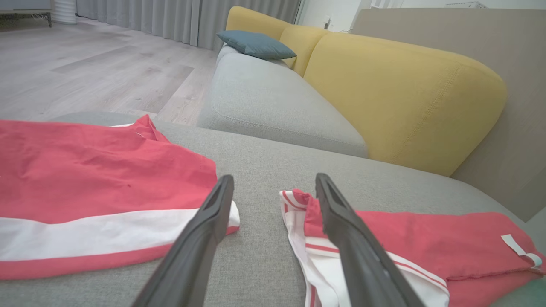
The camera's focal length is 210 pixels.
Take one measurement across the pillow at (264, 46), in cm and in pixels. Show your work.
Physical size ≈ 64.2 cm
Opposite edges: (217, 34), (295, 55)
Size in the image = √((295 − 217)² + (55 − 34)²) = 81 px
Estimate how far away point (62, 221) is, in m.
0.168
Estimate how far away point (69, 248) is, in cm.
15.5
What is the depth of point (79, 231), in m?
0.166
